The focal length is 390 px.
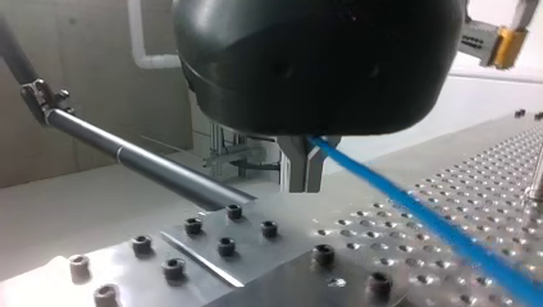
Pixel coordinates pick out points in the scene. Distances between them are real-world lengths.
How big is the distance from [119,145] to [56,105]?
25.1cm

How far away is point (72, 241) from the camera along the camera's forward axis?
154.8cm

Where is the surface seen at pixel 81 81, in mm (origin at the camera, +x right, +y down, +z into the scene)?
(-1066, -464, 2142)

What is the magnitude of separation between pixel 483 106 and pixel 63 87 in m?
2.001

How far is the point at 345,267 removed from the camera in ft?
0.592

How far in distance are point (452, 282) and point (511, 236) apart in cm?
7.6

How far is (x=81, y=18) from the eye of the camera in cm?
206.6

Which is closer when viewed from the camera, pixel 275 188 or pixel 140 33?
pixel 140 33

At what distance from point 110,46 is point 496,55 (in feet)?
7.443

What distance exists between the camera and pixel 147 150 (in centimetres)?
44.5

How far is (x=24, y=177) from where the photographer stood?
208.5 cm

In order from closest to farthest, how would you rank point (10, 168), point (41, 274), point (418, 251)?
point (41, 274)
point (418, 251)
point (10, 168)

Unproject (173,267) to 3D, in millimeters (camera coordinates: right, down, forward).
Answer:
(-45, 45, 170)

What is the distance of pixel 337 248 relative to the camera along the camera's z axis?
20.7 centimetres

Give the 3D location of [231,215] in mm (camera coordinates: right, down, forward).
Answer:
(-27, 30, 232)

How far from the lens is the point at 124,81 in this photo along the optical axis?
2.299 metres

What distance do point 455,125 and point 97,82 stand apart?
1.876m

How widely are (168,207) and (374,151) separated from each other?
102.5cm

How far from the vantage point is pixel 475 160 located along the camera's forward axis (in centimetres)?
38.5

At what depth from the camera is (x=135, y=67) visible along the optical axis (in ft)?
7.612

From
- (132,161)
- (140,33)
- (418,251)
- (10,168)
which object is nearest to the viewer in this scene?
(418,251)

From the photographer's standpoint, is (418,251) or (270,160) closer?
(418,251)

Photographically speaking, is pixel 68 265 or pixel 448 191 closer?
pixel 68 265
